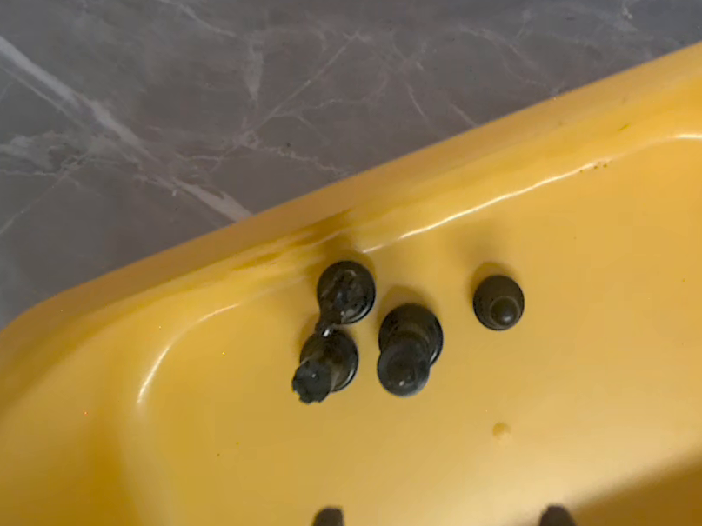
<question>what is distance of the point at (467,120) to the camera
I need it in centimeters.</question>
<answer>Depth: 17.8 centimeters.</answer>
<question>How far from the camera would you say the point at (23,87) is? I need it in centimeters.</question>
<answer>Close to 19.8 centimeters.</answer>
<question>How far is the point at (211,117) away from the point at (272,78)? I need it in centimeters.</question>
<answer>Looks like 2.2 centimeters.</answer>
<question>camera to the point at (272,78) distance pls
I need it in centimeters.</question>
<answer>Estimated at 18.6 centimeters.</answer>
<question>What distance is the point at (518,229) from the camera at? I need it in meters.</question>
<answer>0.175 meters or so.</answer>
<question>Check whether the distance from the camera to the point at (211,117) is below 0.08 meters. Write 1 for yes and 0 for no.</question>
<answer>0</answer>
